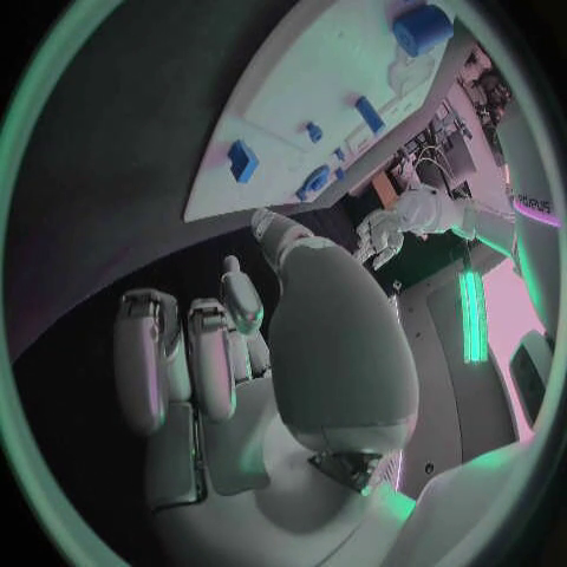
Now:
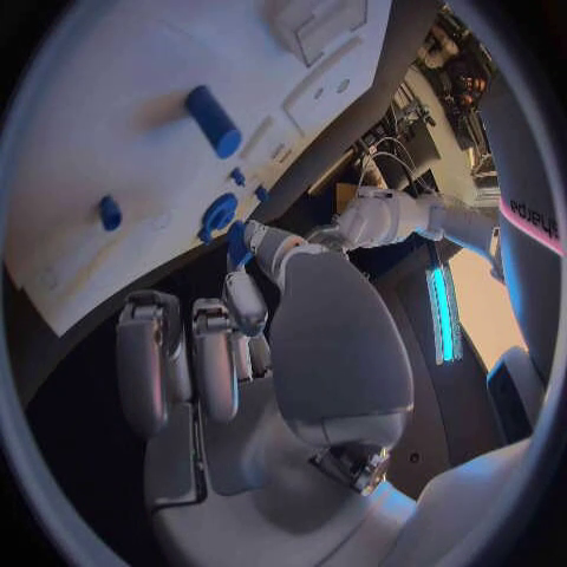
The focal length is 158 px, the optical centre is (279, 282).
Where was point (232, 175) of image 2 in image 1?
[336, 151]
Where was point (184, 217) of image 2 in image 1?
[302, 171]
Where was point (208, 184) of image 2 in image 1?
[325, 152]
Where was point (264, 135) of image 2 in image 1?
[363, 130]
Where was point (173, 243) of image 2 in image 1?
[283, 190]
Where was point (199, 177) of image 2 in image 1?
[327, 143]
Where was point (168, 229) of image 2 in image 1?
[291, 174]
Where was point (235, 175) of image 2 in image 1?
[338, 152]
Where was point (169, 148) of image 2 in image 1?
[335, 117]
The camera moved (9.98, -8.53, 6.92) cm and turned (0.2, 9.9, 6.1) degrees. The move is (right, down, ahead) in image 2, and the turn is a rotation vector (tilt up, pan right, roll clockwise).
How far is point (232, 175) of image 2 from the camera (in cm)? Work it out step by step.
In image 1: (336, 151)
Lens distortion: too large to triangulate
Estimated depth ~ 17.9 cm
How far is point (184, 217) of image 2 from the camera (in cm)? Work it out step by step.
In image 1: (302, 171)
Lens distortion: too large to triangulate
Estimated depth ~ 17.3 cm
